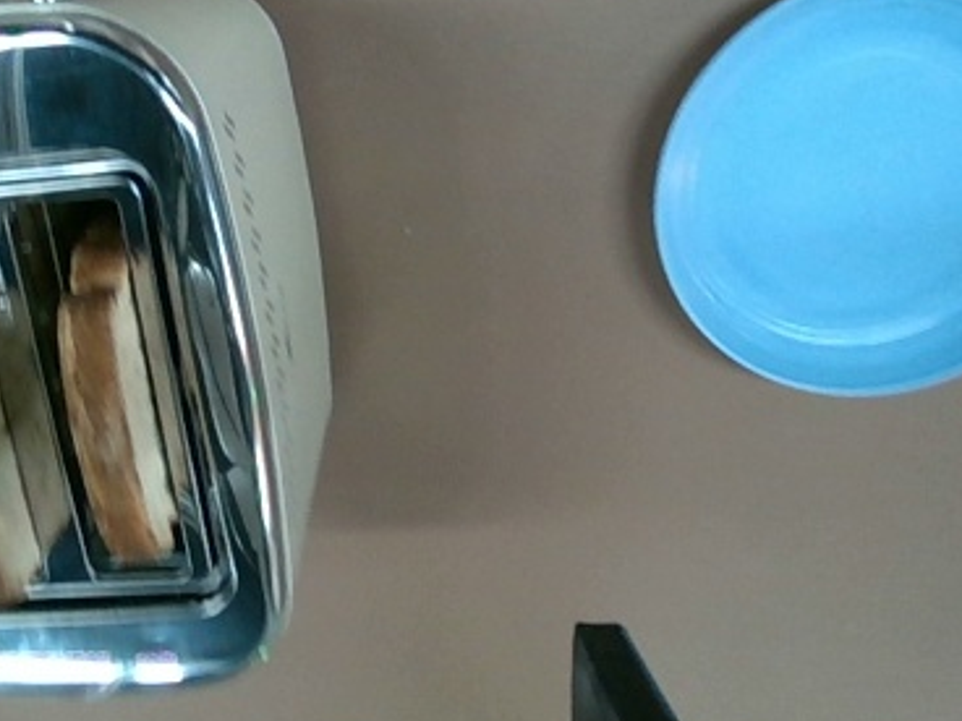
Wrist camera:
Relative to the TCP, is the toaster located at (35, 194) off to the right?

no

Relative to the gripper's current aim, how far over and up or down is the slice located at (105, 369)? I need it in centimetres.

6.2 cm to the left, then 1.8 cm up

In the gripper frame, what is the left/right and up/down move toward the blue plate located at (890, 189)? I need it in centimetres.

25.9 cm to the right, then 7.0 cm up

